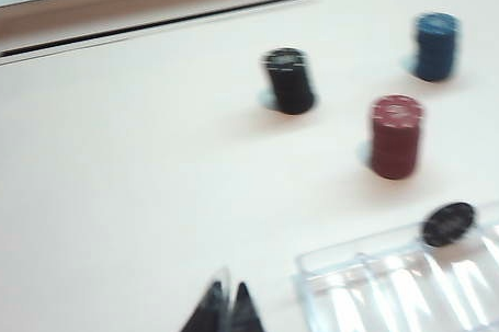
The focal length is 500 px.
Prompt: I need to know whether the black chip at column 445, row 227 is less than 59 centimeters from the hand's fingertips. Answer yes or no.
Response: yes

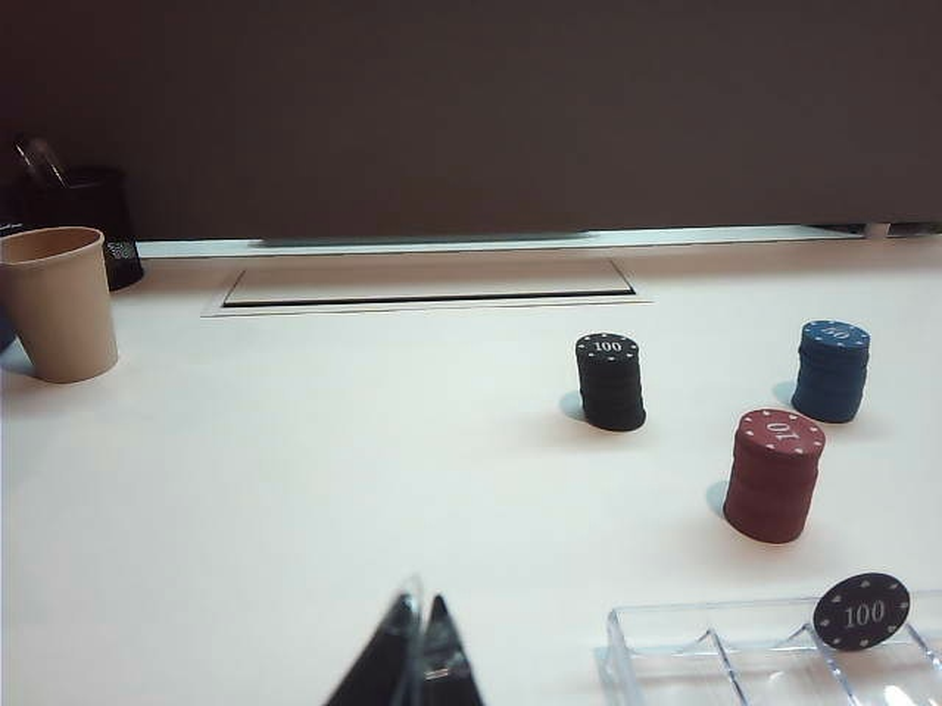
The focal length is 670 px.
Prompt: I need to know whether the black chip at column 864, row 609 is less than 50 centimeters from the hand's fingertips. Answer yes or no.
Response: yes

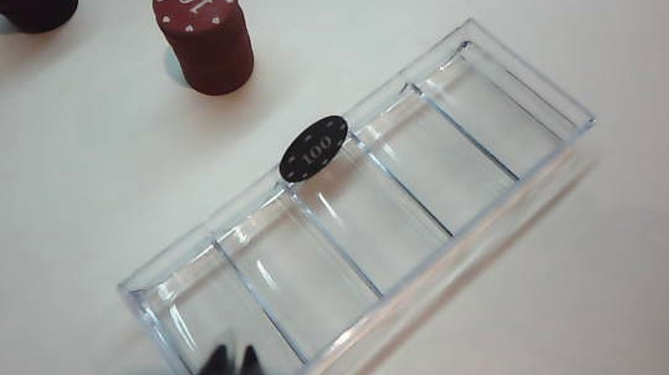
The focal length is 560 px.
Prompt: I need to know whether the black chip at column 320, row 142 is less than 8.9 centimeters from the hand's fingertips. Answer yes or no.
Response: no

